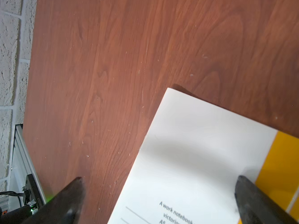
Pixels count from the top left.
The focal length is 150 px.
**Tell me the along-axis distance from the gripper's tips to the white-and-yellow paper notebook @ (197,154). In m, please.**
0.021

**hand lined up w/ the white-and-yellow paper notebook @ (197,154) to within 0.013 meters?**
No

